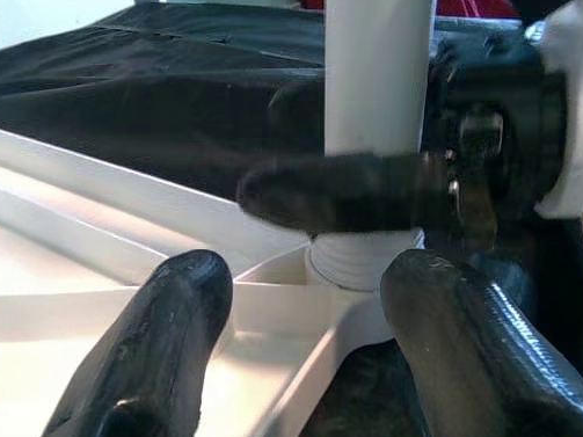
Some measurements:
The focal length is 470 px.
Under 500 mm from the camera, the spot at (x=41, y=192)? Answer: Yes
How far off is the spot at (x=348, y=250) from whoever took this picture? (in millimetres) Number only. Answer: 188
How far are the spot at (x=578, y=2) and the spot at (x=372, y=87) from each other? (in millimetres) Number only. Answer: 57
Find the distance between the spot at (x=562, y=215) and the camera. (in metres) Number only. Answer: 0.145
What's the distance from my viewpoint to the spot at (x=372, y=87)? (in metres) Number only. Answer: 0.155
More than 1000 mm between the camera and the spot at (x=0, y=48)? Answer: No
